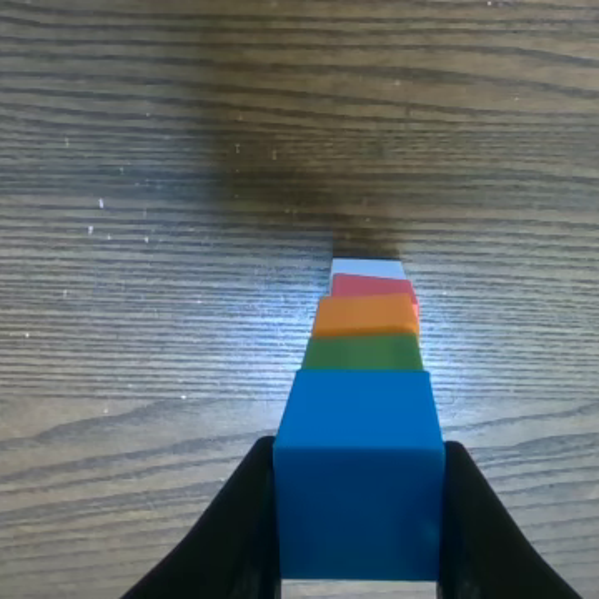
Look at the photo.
Question: Work out how far the gripper fingertips are from the pale blue cube at (366,265).
Answer: My estimate: 4.2 inches.

Question: Does the TCP fall short of the orange cube at (365,313) after 1 inch along its heading? Write 1 for yes and 0 for no.
Answer: 1

Question: How much reach is still needed along the approach axis to get level with the green cube at (361,351)?
Answer: 1.1 inches forward.

